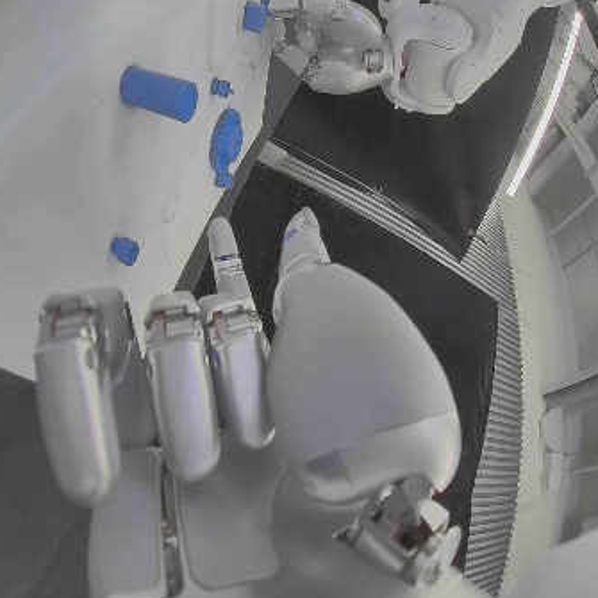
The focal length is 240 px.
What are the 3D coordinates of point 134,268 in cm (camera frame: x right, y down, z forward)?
(-13.3, -1.7, 16.8)

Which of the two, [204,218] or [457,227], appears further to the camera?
[457,227]

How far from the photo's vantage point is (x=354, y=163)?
1.101 metres

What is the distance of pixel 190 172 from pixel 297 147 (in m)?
1.000

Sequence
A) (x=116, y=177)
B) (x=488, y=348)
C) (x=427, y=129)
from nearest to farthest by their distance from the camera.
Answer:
(x=116, y=177) → (x=427, y=129) → (x=488, y=348)

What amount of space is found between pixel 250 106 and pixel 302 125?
830mm

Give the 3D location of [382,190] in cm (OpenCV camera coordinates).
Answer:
(44.6, -45.3, 117.1)

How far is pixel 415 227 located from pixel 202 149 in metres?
1.315

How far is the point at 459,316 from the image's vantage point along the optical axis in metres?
1.170

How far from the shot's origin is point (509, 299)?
1.355 meters

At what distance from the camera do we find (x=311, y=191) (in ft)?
3.752

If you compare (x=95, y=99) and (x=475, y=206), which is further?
(x=475, y=206)

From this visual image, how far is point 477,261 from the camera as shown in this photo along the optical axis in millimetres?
1365

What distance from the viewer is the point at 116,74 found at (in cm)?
7.5

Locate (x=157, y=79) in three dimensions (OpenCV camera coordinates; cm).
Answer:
(-6.9, -8.3, 8.4)

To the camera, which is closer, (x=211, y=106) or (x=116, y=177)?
(x=116, y=177)

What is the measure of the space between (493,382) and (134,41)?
1.685 meters

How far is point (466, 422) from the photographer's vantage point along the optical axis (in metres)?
1.003

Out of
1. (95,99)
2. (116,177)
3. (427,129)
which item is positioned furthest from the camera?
(427,129)

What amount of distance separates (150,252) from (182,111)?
130 mm

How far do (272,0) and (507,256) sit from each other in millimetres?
2161

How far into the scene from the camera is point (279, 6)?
0.176 metres

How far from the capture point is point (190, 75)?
14.3cm
